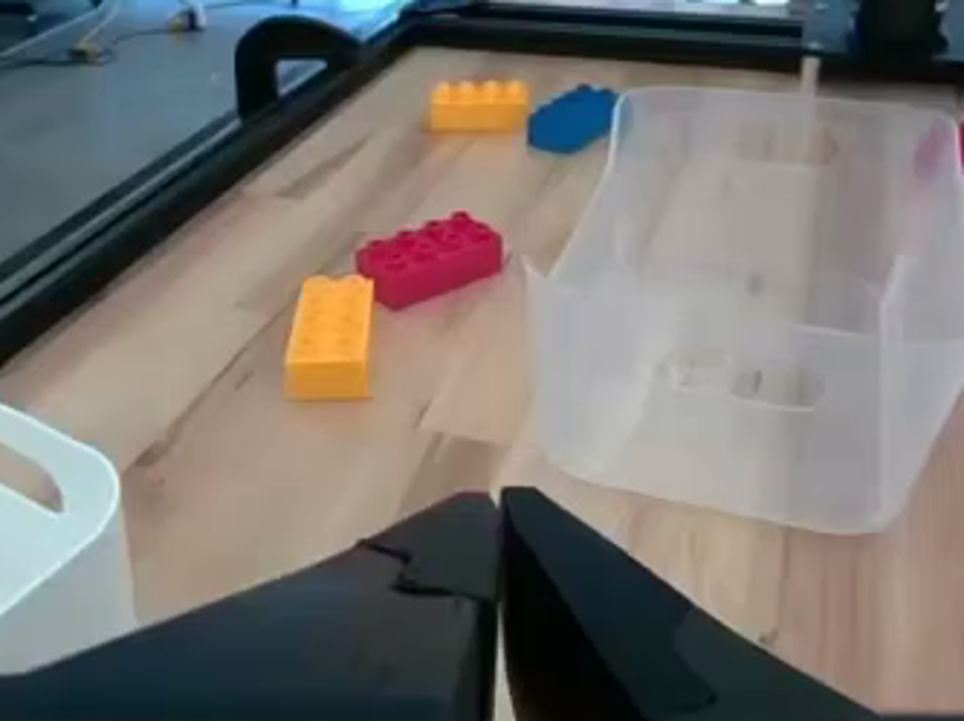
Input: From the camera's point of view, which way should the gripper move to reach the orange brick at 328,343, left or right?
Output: left
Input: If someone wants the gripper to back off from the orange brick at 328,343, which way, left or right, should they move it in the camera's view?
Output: right
